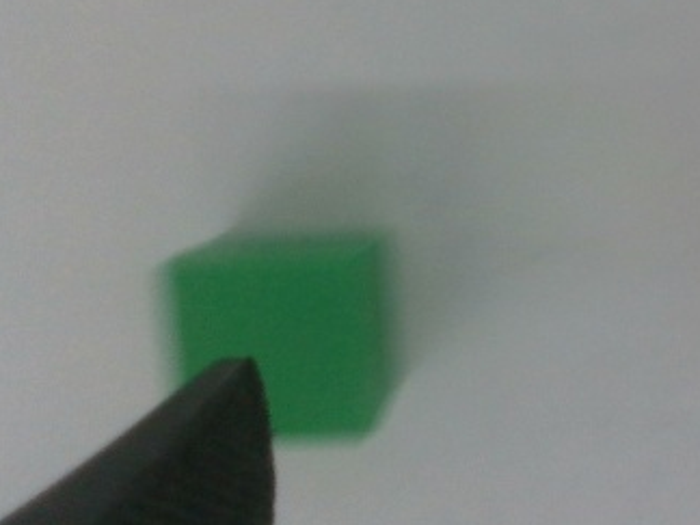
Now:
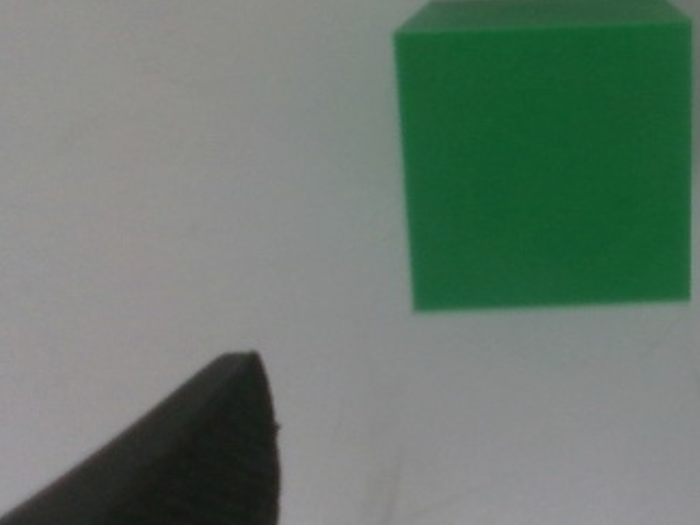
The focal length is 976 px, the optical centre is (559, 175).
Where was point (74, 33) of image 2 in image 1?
out of view
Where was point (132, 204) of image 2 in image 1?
[20, 395]
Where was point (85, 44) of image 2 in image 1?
out of view
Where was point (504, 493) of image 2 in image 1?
out of view
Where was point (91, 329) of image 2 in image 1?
out of view
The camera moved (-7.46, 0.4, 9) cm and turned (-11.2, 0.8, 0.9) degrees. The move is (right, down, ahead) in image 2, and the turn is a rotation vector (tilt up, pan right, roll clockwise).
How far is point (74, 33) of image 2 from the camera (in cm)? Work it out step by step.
Match in image 1: out of view, so can't triangulate
Depth ≈ 20.3 cm
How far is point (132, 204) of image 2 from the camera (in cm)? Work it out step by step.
Match in image 1: (20, 395)
Lens distortion: small
Corrected for the turn = (20, 395) rotated by (11.2, -0.8, -0.9) degrees = (18, 210)
Parallax in x = 18 − 132 = -114 px
Pixels from centre = 18 − 559 = -541 px
Depth = (focal length × move right − pixels from centre × move ahead) ÷ parallax = (976 × (-7.46) − (-541) × 9) ÷ (-114) = (-7280.96 − (-4869)) ÷ (-114) = -2411.96 ÷ (-114) = 21.2 cm
